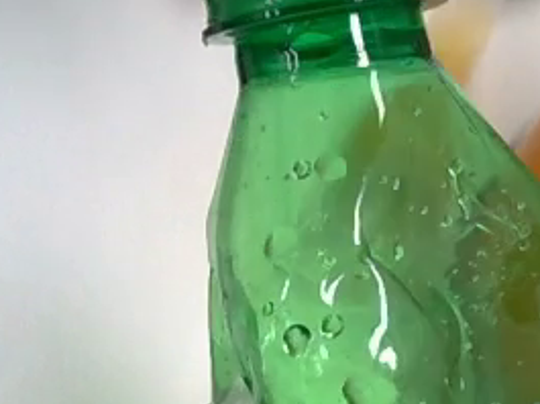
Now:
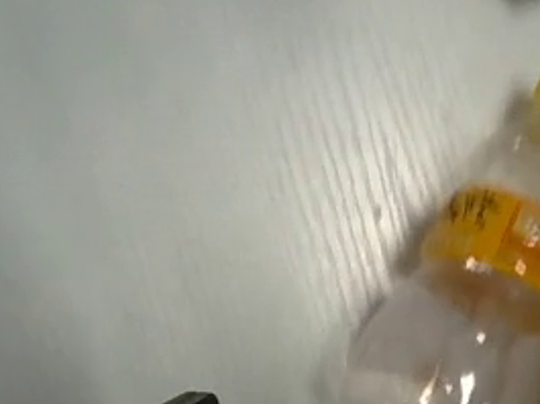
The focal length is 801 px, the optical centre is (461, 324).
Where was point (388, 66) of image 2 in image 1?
hidden
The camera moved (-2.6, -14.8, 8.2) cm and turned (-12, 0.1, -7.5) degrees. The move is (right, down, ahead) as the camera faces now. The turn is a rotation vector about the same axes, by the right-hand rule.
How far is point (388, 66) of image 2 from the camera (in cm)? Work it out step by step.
Match in image 1: hidden, so can't triangulate
Estimated depth ≈ 29.7 cm
